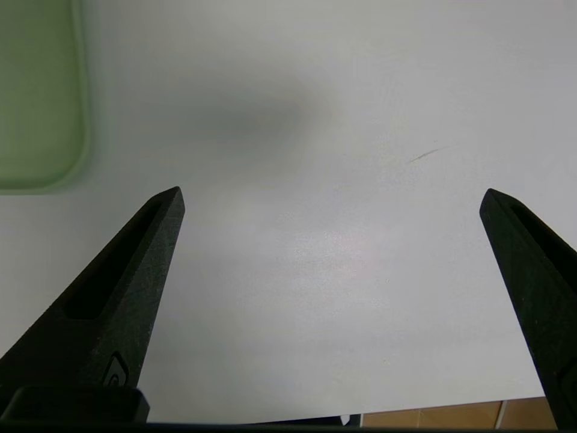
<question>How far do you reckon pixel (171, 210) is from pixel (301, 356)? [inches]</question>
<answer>7.5</answer>
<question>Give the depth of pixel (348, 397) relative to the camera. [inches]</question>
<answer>10.9</answer>
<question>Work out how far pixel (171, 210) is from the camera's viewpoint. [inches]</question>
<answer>4.3</answer>
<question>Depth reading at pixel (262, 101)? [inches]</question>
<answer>9.1</answer>
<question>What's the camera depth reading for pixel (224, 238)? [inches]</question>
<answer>9.6</answer>
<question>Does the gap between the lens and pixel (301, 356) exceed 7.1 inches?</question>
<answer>Yes</answer>
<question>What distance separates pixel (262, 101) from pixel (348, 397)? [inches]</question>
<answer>8.3</answer>
